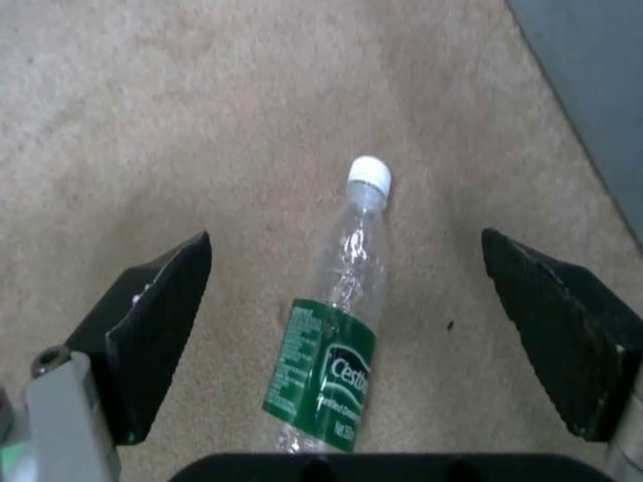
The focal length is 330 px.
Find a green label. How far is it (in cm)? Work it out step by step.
Position in the image: (318, 387)
Edges: (277, 360), (367, 387)
Size in pixels = sqrt((367 - 277)^2 + (387 - 360)^2) = 94 px
True size ≈ 5.3 cm
Distance from the camera = focal length * true size / size in pixels = 330 * 5.3 / 94 = 18.6 cm
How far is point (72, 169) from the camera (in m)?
0.293
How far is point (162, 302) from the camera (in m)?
0.089
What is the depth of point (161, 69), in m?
0.316
